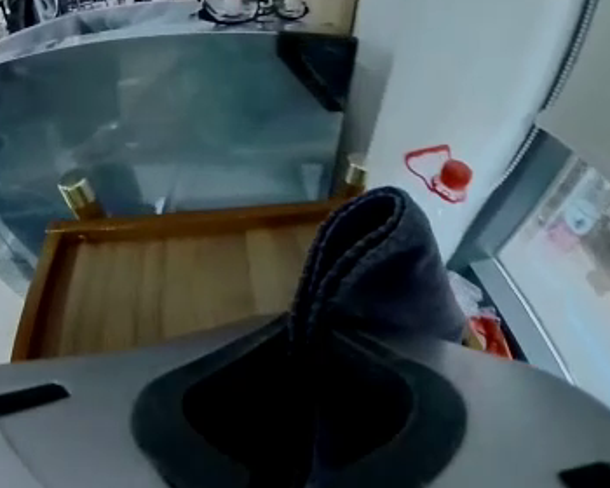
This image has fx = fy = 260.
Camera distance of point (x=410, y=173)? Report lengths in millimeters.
265 millimeters

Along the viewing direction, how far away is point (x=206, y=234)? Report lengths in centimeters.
20.3 centimeters

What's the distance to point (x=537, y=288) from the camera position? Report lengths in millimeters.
455 millimeters

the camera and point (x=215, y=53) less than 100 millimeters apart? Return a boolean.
false

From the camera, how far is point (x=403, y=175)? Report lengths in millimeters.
269 millimeters

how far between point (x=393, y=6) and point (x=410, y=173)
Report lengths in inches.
6.6 inches

